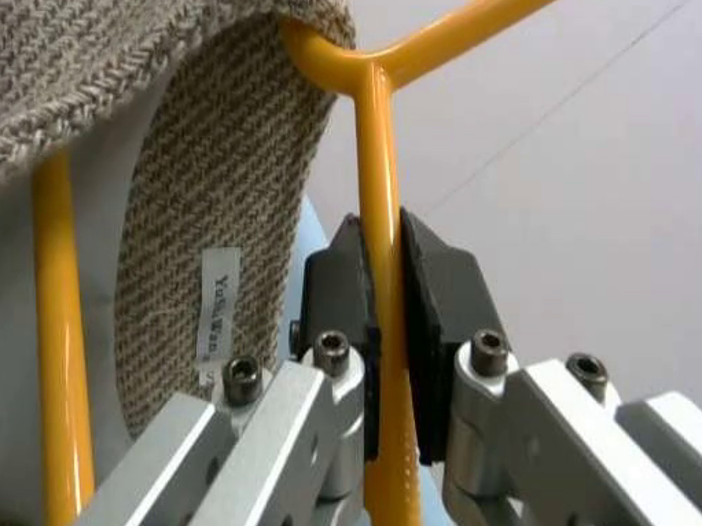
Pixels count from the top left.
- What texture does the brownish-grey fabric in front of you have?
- It has a coarse, ribbed knit texture.
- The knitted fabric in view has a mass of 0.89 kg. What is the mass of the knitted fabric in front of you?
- The knitted fabric has a mass of 0.89 kg.
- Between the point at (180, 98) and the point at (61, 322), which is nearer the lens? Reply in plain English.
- The point at (61, 322) is nearer the lens.
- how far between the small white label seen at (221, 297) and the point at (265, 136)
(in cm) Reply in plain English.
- Approximately 4.6 cm.
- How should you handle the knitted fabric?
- Gently, without snagging its loops
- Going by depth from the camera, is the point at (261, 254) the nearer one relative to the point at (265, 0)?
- no
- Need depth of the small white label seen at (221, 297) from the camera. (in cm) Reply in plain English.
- Estimated at 15.9 cm.
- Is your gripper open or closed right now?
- Closed on the orange bar
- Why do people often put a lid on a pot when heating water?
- A lid traps heat so the water boils faster.
